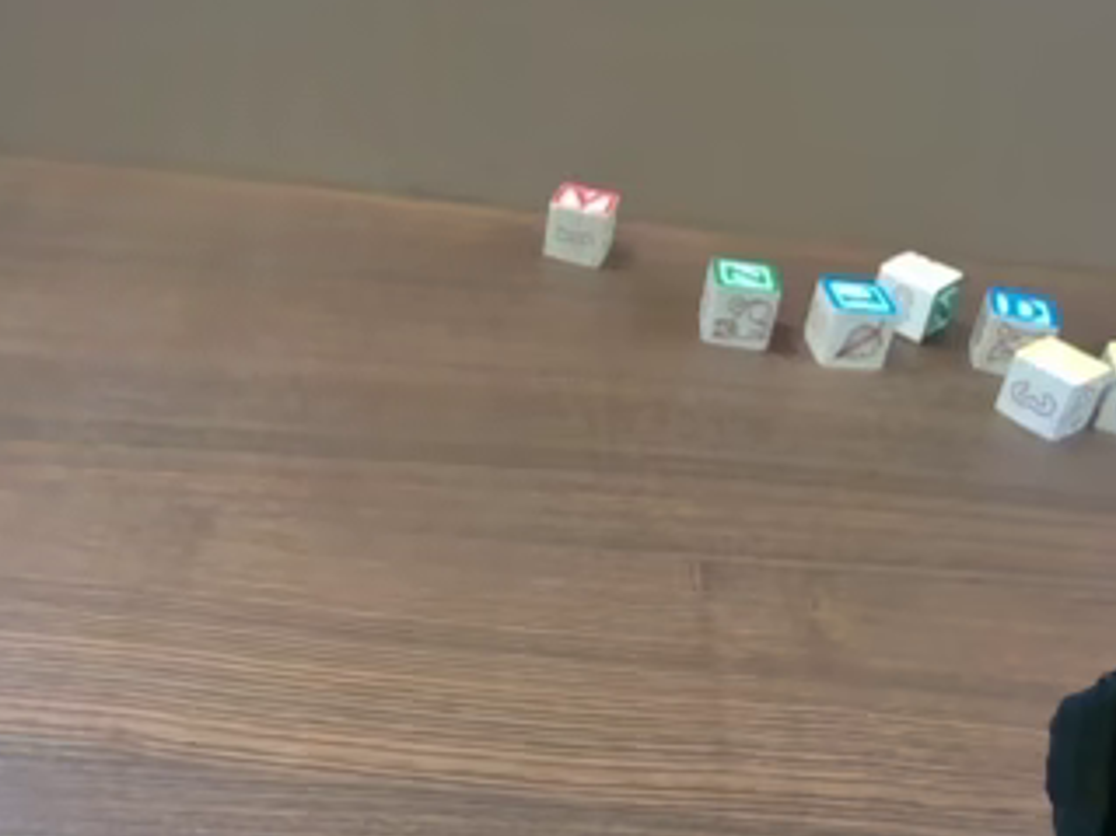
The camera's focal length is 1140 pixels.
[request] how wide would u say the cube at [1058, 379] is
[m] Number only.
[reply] 0.038
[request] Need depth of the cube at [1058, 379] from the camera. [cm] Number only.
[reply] 47.3
